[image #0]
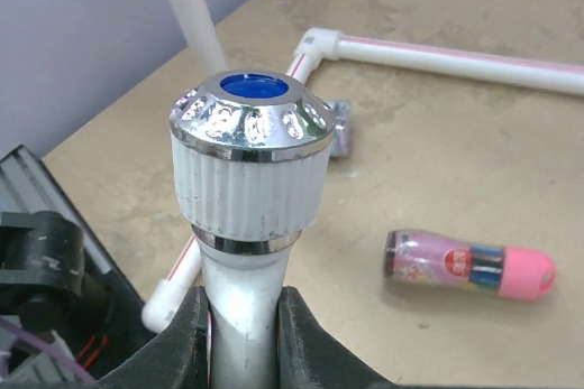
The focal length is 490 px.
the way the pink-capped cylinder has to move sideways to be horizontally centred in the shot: left.
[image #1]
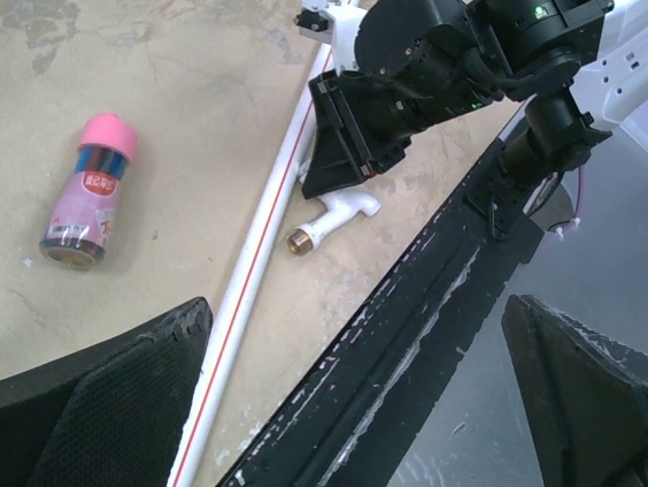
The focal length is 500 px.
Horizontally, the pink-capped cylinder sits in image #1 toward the left.
